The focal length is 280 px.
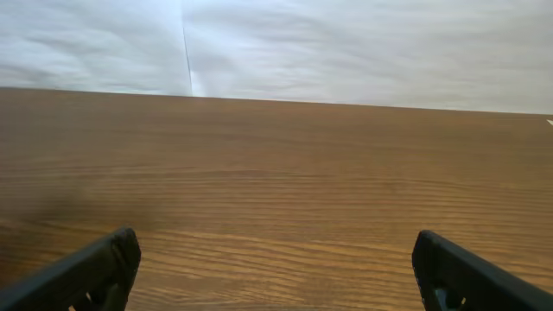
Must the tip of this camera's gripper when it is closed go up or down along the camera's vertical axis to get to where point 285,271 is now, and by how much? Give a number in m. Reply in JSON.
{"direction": "down", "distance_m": 0.082}

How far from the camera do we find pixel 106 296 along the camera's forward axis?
8.5cm

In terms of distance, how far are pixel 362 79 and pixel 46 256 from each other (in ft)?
1.910

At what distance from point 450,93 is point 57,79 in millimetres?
878

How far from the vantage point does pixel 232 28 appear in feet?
1.835

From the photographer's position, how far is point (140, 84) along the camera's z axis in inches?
25.27

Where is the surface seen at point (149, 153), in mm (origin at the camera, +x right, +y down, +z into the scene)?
(-201, -8, 453)

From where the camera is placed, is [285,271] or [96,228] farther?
[96,228]

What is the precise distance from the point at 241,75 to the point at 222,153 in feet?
0.755

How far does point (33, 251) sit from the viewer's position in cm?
29.2

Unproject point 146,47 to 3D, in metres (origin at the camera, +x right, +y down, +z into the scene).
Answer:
(-0.272, -0.234, 0.594)

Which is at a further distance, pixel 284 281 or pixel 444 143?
pixel 444 143

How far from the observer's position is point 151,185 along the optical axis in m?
0.386

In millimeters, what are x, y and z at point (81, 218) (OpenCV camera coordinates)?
(-229, 72, 333)

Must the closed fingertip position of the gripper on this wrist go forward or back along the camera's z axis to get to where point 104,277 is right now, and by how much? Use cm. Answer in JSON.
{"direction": "back", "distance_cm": 2.0}

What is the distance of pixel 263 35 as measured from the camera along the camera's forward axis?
56.2 centimetres

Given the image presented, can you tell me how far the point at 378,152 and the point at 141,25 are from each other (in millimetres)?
522

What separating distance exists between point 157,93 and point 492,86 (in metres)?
0.721

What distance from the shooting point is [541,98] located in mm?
579

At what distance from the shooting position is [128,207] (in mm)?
351

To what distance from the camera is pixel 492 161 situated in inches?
17.63

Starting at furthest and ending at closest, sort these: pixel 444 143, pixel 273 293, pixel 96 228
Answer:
pixel 444 143 → pixel 96 228 → pixel 273 293

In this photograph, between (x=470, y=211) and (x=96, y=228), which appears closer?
(x=96, y=228)

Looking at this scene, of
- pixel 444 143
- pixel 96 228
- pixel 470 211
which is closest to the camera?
pixel 96 228

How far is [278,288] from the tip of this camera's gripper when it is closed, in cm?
19.0

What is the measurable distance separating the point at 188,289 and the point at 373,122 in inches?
17.52

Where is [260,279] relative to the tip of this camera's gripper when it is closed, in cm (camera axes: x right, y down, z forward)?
(-1.4, 8.7, 17.4)
